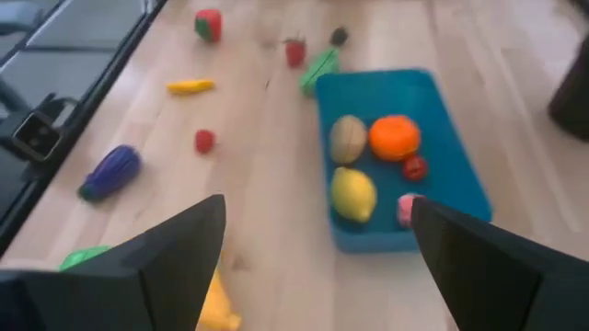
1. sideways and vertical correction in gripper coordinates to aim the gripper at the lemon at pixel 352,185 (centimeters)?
The alignment correction needed for the lemon at pixel 352,185 in the tool frame is 4.4 cm to the right and 5.9 cm down.
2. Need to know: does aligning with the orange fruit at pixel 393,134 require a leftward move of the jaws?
nope
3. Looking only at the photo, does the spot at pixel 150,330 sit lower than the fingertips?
Yep.
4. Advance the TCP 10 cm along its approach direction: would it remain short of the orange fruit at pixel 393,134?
yep
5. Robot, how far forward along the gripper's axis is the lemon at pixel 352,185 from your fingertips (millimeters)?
It's 157 mm.
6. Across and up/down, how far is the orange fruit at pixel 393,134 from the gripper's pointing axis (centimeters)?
You'd move 9.4 cm to the right and 2.4 cm down.
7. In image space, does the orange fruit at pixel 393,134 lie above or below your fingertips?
The orange fruit at pixel 393,134 appears above the fingertips in the picture.
